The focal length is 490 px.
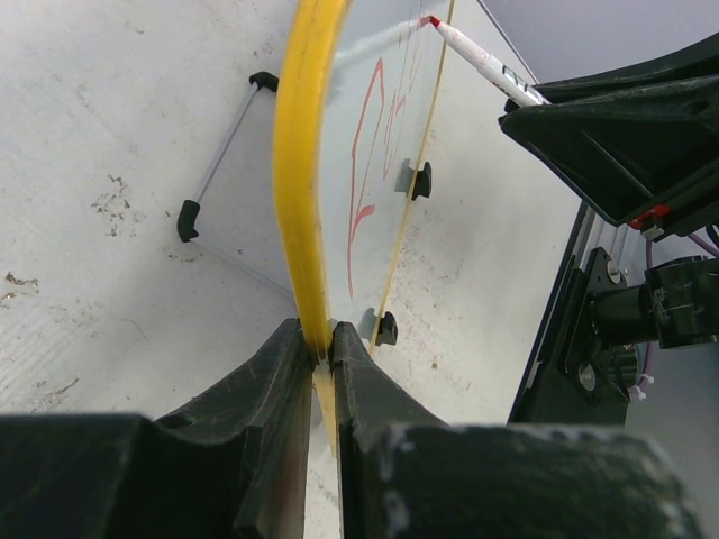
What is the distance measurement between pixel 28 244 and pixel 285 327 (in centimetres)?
19.2

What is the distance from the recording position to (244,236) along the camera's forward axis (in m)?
0.32

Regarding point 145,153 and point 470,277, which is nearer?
point 145,153

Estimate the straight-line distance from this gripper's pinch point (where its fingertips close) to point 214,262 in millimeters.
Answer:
177

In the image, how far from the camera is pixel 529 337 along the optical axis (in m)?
0.49

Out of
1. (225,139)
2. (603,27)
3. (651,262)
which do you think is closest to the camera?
(225,139)

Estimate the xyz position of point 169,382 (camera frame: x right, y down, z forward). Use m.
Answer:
(-0.108, 0.064, 0.270)

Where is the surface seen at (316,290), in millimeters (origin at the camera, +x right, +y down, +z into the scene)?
(-9, 4, 97)

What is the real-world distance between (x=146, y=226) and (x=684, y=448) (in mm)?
682

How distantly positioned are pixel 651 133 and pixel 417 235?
22.0 cm

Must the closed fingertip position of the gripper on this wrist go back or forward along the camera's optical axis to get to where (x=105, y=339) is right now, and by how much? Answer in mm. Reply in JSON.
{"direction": "forward", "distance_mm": 106}

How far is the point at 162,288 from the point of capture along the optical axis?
281 millimetres

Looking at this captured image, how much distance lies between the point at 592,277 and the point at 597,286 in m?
0.01

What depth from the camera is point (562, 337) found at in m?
0.51

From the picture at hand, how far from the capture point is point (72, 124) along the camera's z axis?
272mm

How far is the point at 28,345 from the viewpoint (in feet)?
0.77

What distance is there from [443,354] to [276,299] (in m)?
0.16

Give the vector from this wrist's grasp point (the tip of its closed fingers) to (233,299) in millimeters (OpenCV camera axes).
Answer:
(-69, 0, 158)

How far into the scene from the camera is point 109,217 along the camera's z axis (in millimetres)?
272

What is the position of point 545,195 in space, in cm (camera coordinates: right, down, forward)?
(21.8, -8.6, 58.0)

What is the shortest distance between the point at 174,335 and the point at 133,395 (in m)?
0.04

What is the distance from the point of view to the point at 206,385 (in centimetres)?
28.3

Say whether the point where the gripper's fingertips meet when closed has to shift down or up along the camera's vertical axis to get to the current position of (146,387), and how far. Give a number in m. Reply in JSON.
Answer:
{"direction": "down", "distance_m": 0.047}

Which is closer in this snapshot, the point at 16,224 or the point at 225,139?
the point at 16,224

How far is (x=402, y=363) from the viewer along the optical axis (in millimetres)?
380

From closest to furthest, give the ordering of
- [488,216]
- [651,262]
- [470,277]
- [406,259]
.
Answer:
[406,259]
[470,277]
[488,216]
[651,262]
